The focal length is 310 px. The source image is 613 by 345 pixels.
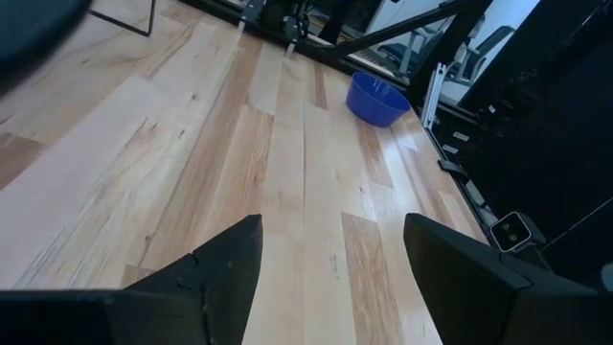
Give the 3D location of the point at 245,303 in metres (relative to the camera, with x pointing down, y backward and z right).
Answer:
(0.036, -0.087, -0.018)

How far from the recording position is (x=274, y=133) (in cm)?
39.6

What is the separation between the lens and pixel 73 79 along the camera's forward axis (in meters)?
0.31

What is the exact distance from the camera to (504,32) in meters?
2.93

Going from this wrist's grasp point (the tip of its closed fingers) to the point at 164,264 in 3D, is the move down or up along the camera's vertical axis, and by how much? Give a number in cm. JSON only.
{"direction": "down", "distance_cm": 4.2}

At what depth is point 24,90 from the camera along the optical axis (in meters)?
0.28

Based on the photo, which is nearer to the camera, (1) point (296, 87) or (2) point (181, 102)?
(2) point (181, 102)

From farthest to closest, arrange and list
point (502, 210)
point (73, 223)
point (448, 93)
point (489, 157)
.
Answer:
point (448, 93), point (489, 157), point (502, 210), point (73, 223)

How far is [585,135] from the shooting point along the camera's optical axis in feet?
6.32

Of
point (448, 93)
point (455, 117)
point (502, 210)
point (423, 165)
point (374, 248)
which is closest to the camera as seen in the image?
point (374, 248)

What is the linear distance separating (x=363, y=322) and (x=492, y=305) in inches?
8.08

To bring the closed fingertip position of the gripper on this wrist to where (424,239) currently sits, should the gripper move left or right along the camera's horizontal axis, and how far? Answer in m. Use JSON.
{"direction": "right", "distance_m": 0.024}

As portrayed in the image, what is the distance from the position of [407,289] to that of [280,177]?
0.17 m

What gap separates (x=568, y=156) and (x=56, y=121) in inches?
101.15

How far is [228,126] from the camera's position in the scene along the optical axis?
1.200 ft

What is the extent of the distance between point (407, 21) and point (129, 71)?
535mm

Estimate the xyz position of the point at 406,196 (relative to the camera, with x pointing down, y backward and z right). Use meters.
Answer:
(0.029, -0.421, 0.133)

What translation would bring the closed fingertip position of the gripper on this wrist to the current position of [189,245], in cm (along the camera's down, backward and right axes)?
(3.4, -12.3, -10.0)

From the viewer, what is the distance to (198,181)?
284mm

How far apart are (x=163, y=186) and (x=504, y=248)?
412mm

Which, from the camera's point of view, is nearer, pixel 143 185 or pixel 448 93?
pixel 143 185

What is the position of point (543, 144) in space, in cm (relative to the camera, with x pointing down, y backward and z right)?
(-22.2, -215.2, 164.7)

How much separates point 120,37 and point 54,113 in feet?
0.63

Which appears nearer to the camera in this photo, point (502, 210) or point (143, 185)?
point (143, 185)

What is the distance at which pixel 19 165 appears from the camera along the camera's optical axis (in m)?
0.22

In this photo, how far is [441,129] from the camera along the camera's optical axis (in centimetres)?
78.0

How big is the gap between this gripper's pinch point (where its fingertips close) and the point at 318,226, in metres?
0.20
